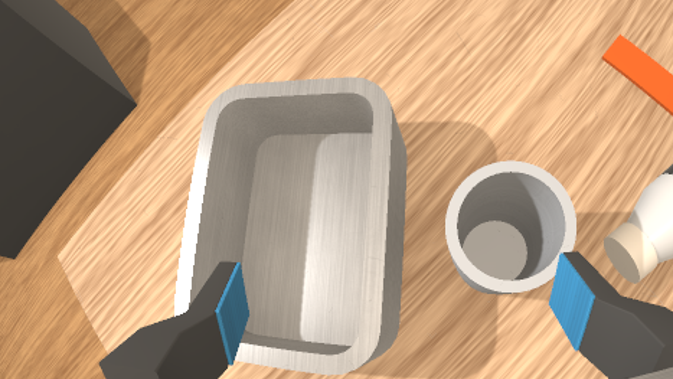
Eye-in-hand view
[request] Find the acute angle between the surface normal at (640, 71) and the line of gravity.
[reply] 0°.
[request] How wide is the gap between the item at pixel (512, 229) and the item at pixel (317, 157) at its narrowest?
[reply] 27 millimetres.
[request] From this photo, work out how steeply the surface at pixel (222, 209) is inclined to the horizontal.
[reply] 90°.
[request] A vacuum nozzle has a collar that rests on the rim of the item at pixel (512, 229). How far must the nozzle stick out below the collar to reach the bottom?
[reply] 83 millimetres.
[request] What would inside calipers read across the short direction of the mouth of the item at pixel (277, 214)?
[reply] 86 millimetres.
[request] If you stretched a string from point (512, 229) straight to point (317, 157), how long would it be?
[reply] 121 millimetres.
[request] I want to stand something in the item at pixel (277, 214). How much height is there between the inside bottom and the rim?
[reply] 52 millimetres.
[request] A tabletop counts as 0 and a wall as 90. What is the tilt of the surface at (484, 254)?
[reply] 0°.
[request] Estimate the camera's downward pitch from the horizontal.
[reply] 68°.
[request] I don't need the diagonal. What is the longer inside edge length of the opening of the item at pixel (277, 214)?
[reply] 124 millimetres.
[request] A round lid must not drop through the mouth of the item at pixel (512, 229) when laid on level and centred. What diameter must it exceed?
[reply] 41 millimetres.
